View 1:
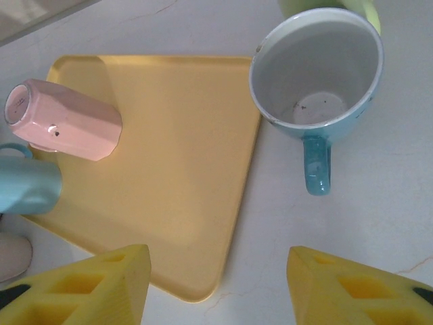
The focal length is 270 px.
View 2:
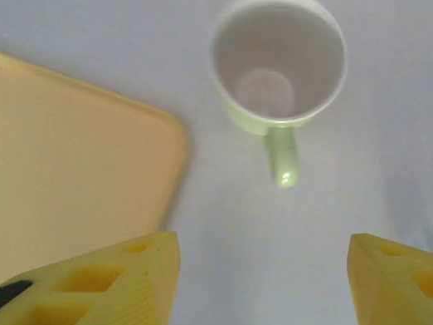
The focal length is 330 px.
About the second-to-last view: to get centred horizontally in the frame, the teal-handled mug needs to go left.
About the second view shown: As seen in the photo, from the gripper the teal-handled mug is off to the right.
